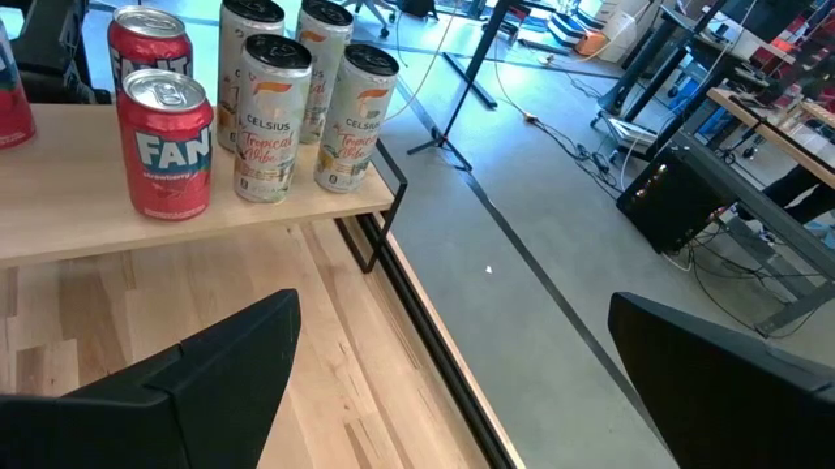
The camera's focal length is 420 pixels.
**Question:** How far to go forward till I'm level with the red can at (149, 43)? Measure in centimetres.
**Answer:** 29.8 cm forward.

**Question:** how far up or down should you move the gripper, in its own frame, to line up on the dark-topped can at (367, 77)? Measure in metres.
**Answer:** It's 0.056 m up.

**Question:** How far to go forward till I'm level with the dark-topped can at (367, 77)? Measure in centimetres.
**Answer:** 31.9 cm forward.

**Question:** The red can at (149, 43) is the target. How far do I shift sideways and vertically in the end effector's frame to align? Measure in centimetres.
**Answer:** Shift 24.8 cm to the left and 8.4 cm up.

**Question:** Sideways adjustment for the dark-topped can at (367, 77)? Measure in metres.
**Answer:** I'd say 0.065 m to the left.

